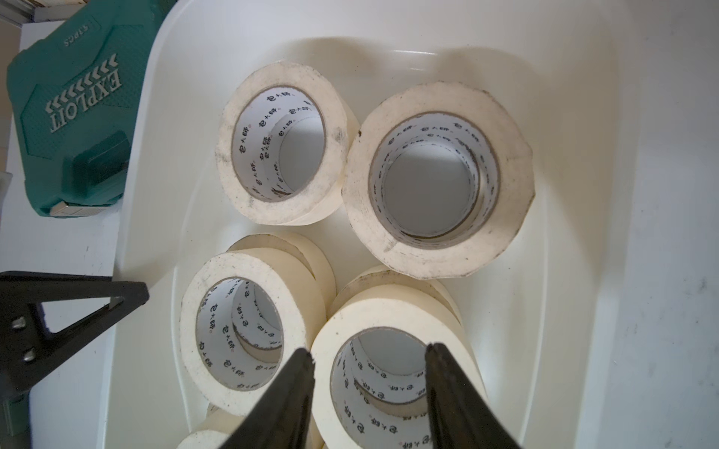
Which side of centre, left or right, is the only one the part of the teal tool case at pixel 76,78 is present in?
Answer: left
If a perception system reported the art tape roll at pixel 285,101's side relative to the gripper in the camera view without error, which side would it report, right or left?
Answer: left
